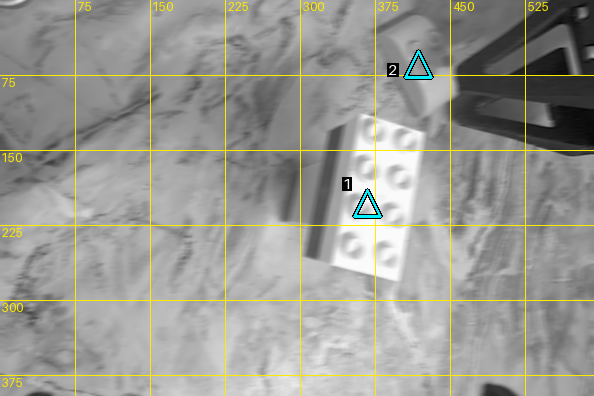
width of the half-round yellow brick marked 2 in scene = 3.9 cm.
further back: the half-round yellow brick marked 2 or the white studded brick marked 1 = The half-round yellow brick.
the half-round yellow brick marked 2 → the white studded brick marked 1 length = 14.3 cm.
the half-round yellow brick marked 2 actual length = 6.1 cm.
